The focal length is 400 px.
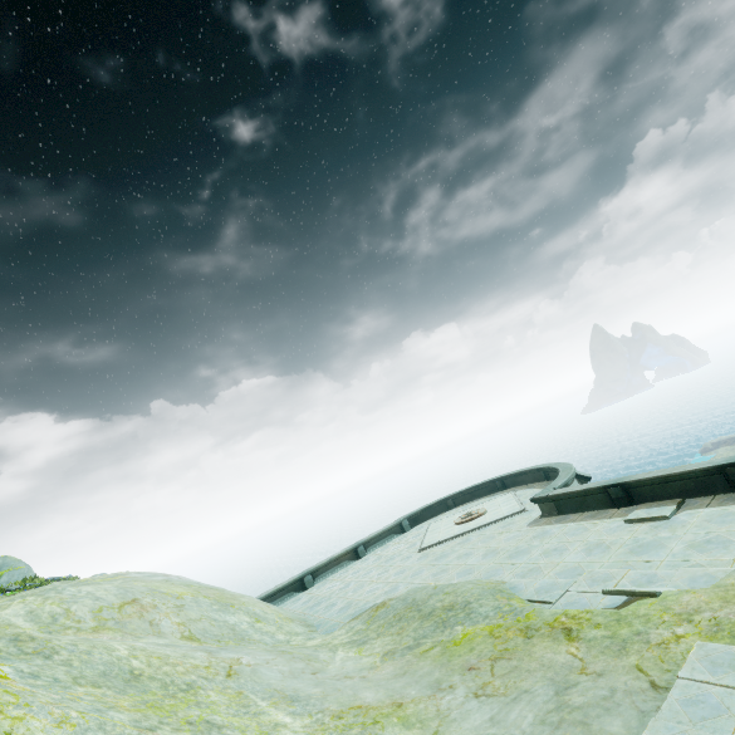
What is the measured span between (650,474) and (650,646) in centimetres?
926

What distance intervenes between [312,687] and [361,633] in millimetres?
4275

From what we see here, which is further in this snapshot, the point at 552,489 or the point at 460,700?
the point at 552,489

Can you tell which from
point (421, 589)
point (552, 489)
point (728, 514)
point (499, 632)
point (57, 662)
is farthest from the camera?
point (552, 489)

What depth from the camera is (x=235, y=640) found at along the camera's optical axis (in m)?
13.1

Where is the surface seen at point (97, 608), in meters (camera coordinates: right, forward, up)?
(-8.04, 11.97, -7.25)

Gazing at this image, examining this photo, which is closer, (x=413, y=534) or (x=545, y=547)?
(x=545, y=547)

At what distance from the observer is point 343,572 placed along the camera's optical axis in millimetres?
23028

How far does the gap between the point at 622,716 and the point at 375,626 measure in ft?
27.3

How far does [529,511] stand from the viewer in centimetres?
1907

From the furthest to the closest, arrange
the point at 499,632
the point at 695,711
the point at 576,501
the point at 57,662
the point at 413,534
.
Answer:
the point at 413,534 → the point at 576,501 → the point at 499,632 → the point at 57,662 → the point at 695,711

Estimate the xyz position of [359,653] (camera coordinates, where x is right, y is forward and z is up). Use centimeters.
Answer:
(-19, 1016, -727)

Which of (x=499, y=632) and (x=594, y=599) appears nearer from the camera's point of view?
(x=499, y=632)

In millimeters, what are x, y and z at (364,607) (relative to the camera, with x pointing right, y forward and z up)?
(-91, 15606, -9369)

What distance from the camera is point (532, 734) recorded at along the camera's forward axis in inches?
219

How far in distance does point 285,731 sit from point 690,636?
254 inches

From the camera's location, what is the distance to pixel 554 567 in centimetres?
1203

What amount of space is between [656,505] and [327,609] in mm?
13269

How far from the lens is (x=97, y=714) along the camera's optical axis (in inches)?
209

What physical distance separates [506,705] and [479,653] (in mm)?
1819

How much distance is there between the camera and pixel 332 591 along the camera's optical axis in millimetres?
20008

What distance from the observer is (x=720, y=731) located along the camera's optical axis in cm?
443

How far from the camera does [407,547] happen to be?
2246 centimetres
